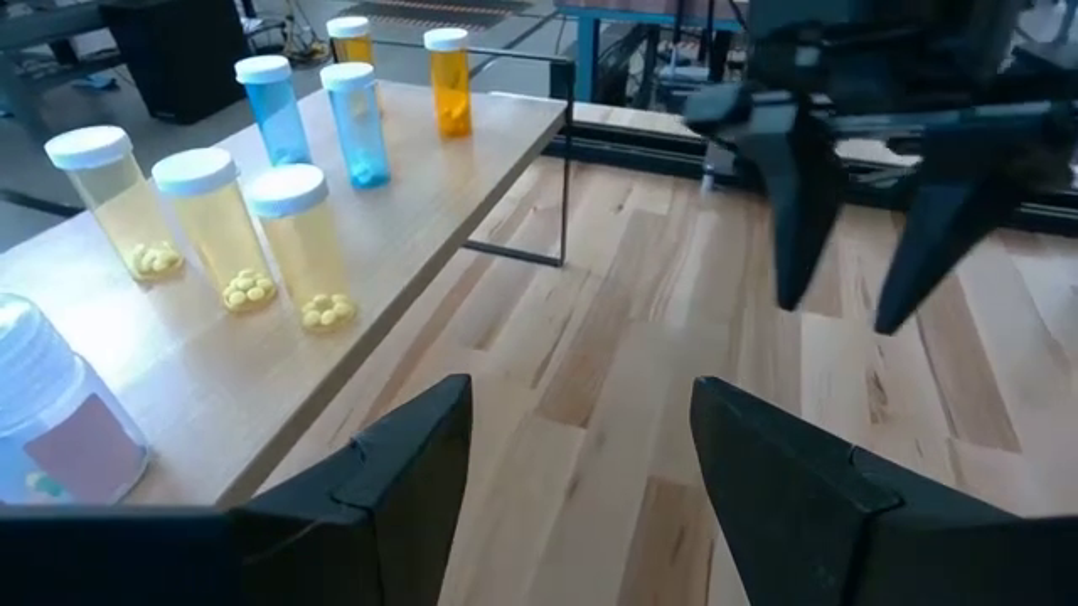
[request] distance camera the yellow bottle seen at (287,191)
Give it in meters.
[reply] It's roughly 0.182 m from the lens.
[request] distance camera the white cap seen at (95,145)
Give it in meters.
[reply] It's roughly 0.210 m from the lens.
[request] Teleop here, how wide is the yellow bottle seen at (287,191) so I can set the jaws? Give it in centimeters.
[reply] I'd put it at 2.3 cm.
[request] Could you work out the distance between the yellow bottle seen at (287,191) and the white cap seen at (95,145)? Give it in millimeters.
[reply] Roughly 96 mm in a straight line.
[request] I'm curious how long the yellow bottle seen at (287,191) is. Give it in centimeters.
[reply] around 6.4 cm
